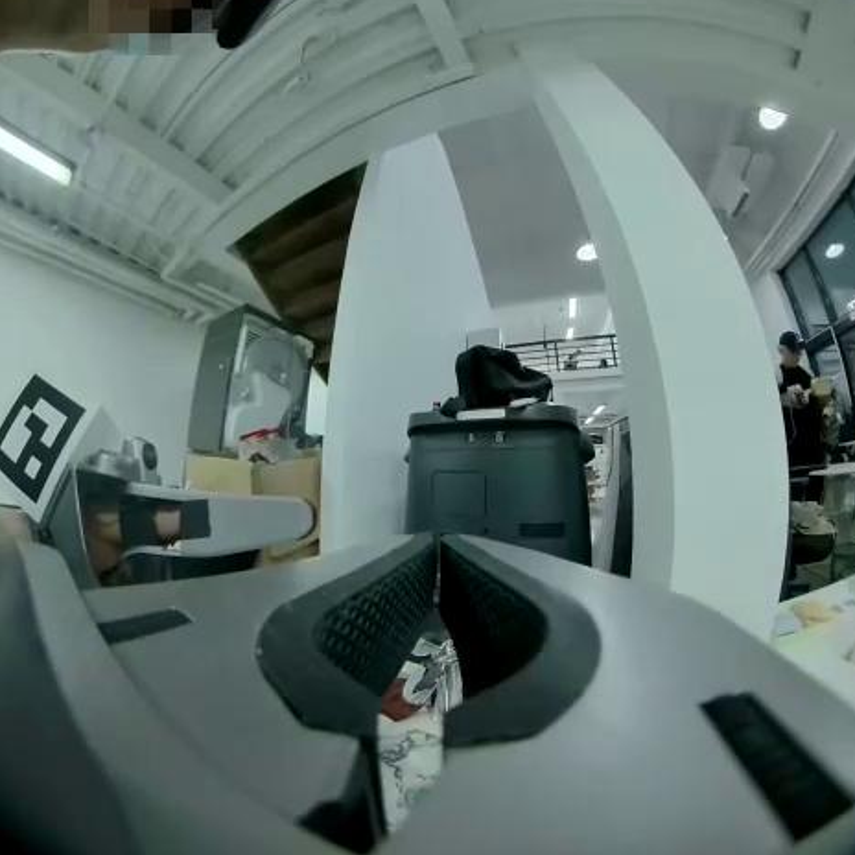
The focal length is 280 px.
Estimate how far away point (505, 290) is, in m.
5.948
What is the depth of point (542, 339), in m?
6.117
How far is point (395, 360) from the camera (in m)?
1.126
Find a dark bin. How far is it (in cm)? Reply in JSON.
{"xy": [498, 459], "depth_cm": 71.7}
